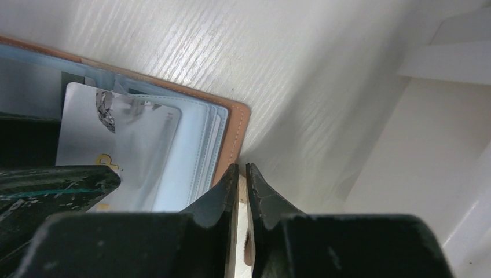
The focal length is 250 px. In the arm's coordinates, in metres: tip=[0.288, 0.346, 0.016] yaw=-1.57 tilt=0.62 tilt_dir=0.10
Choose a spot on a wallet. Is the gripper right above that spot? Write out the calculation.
Wallet: at (210, 130)
Where the gripper would land: (242, 164)
Offset right in the image ≈ -0.019 m
Offset up in the image ≈ 0.022 m
Image right, in the arm's axes = (cos(yaw), sin(yaw)) = (cos(-1.57), sin(-1.57)) = (0.001, -1.000)
Image up, in the arm's axes = (-sin(yaw), cos(yaw)) = (1.000, 0.001)
Move = offset right × image right + offset up × image up = -0.019 × (0.001, -1.000) + 0.022 × (1.000, 0.001) = (0.022, 0.019) m
New position = tip + move = (0.288, 0.346) + (0.022, 0.019) = (0.310, 0.365) m
Distance to move = √(0.022² + 0.019²) = 0.029 m
Lined up (within 0.02 m)? 0.029 ≥ 0.02, so no
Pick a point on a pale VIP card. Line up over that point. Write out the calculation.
Pale VIP card: at (118, 127)
Where the gripper would land: (242, 164)
Offset right in the image ≈ -0.066 m
Offset up in the image ≈ 0.026 m
Image right, in the arm's axes = (cos(yaw), sin(yaw)) = (cos(-1.57), sin(-1.57)) = (0.001, -1.000)
Image up, in the arm's axes = (-sin(yaw), cos(yaw)) = (1.000, 0.001)
Move = offset right × image right + offset up × image up = -0.066 × (0.001, -1.000) + 0.026 × (1.000, 0.001) = (0.026, 0.066) m
New position = tip + move = (0.288, 0.346) + (0.026, 0.066) = (0.314, 0.412) m
Distance to move = √(0.026² + 0.066²) = 0.071 m
Lined up before moving (within 0.02 m)? 0.071 ≥ 0.02, so no
